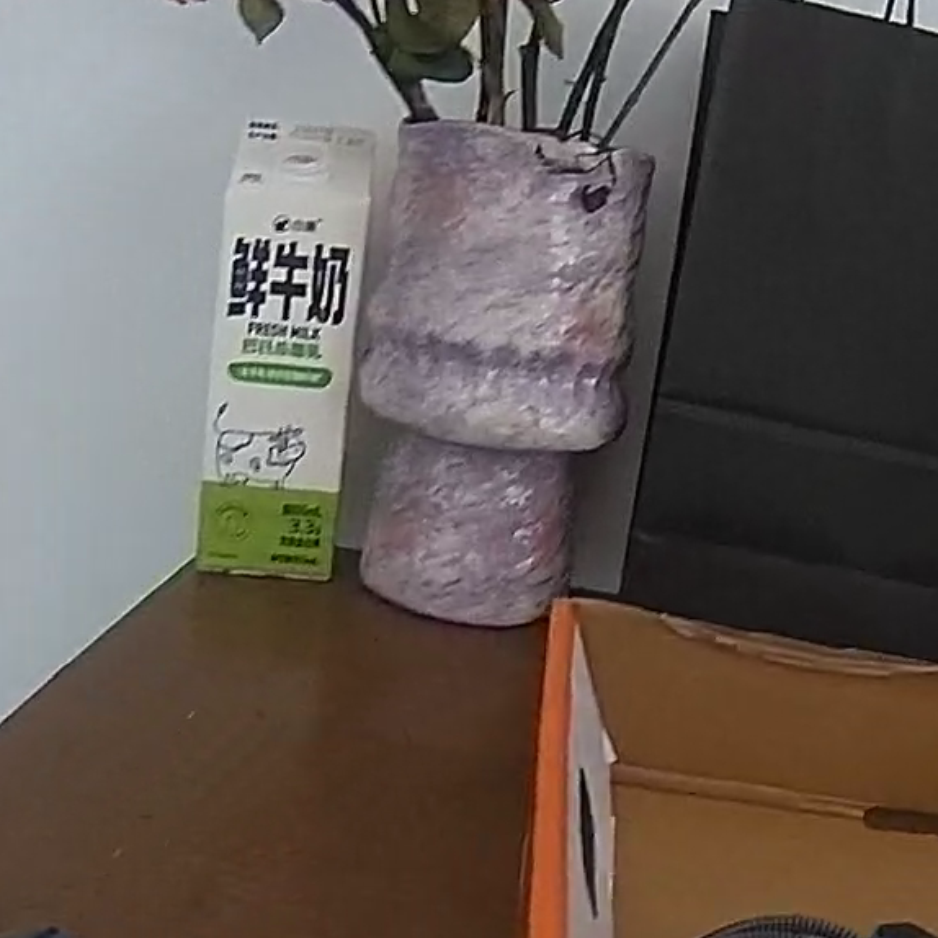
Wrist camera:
- Determine whether the milk carton is narrower than 5 cm.
- No.
- Which has the lower depth value, the milk carton or the red cardboard box?
- The red cardboard box.
- Longest visible extent of the milk carton? Round it.
- 23 cm.
